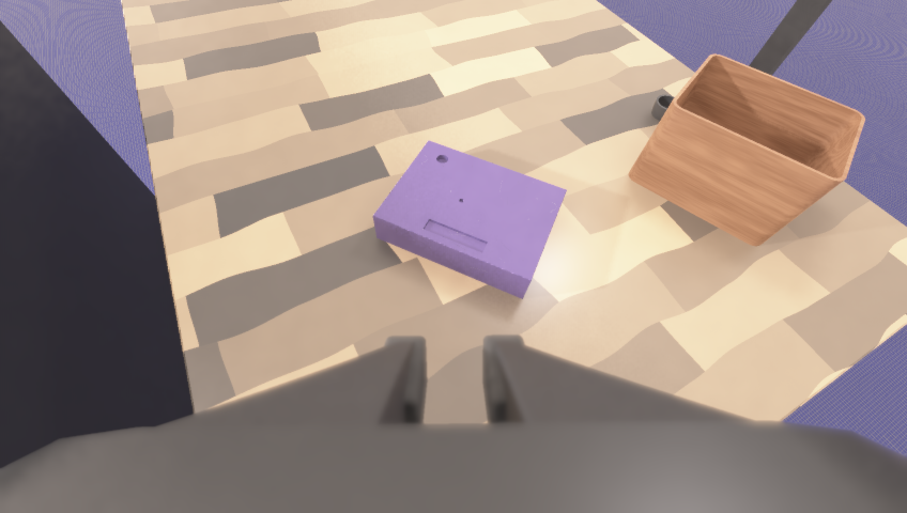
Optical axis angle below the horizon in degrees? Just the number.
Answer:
57
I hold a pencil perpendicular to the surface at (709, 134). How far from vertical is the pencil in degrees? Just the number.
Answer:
90
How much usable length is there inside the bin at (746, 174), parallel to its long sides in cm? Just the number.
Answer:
15
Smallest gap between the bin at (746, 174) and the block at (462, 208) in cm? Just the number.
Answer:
11
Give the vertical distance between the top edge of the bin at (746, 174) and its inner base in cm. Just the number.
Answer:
10
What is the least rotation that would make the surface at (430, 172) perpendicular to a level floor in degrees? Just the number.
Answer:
90
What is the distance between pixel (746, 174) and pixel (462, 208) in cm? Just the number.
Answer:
28
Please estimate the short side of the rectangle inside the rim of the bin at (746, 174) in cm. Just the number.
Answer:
12
